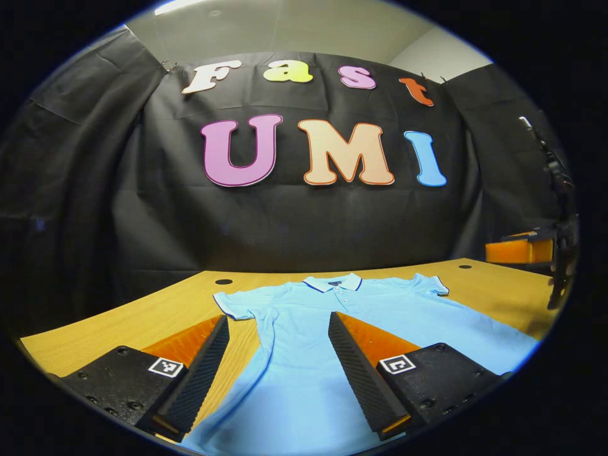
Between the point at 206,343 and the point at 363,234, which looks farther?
the point at 363,234

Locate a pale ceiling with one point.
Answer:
(278,25)

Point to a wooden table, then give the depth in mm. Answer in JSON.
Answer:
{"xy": [138, 320], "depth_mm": 232}

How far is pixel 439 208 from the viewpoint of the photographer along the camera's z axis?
69.3 cm

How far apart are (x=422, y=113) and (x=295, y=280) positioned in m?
1.025

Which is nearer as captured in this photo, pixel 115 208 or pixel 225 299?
pixel 225 299

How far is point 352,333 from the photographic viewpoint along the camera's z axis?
0.110 m

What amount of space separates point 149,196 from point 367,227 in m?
0.817

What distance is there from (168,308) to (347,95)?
3.323 feet

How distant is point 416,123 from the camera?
70.2 centimetres

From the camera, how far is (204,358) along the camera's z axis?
75 millimetres

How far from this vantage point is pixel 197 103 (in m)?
0.635

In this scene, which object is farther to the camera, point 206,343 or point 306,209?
point 306,209

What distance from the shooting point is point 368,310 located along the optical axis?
0.334 meters

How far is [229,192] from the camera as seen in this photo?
25.83 inches

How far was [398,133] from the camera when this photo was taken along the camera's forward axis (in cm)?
69.0

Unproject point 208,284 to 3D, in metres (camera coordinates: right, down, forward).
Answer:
(-0.274, 0.188, 0.519)

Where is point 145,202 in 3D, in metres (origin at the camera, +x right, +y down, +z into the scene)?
(-0.603, -0.117, 0.600)

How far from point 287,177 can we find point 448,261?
750 mm
